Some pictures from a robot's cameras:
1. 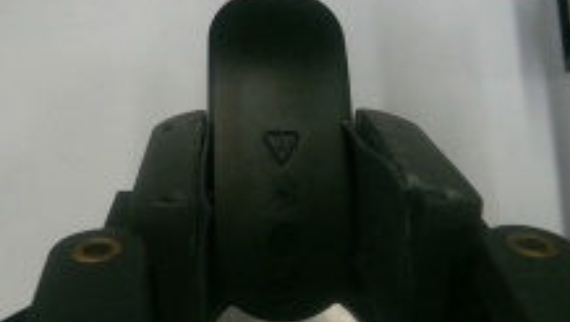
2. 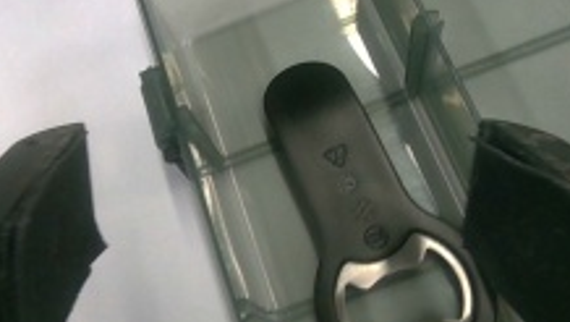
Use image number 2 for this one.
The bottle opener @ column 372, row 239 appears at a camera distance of 15.5 centimeters.
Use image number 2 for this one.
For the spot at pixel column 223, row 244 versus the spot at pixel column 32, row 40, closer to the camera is the spot at pixel column 223, row 244.
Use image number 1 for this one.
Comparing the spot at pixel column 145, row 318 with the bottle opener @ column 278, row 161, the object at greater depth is the bottle opener @ column 278, row 161.
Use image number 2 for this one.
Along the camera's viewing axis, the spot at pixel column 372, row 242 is 15.4 centimeters out.
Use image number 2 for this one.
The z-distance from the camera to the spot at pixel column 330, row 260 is 15.4 centimeters.
